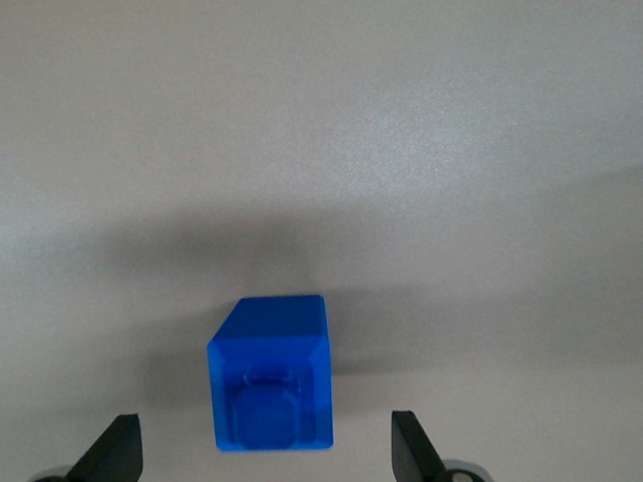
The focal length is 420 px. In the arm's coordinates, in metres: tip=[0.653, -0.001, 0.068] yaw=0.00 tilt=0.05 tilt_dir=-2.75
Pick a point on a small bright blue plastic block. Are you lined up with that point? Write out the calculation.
Small bright blue plastic block: at (268, 350)
Where the gripper would land: (270, 409)
Offset right in the picture ≈ 0.000 m
Offset up in the picture ≈ 0.021 m
Picture right, in the arm's axes = (cos(yaw), sin(yaw)) = (cos(0.00), sin(0.00)) = (1.000, 0.000)
Picture up, in the arm's axes = (-sin(yaw), cos(yaw)) = (0.000, 1.000)
Move = offset right · picture right + offset up · picture up = 0.000 · (1.000, 0.000) + 0.021 · (0.000, 1.000) = (0.000, 0.021) m
Target = tip + move = (0.653, -0.001) + (0.000, 0.021) = (0.653, 0.020) m
Length of the move = √(0.000² + 0.021²) = 0.021 m
Lined up (within 0.02 m)? 0.021 ≥ 0.02, so no
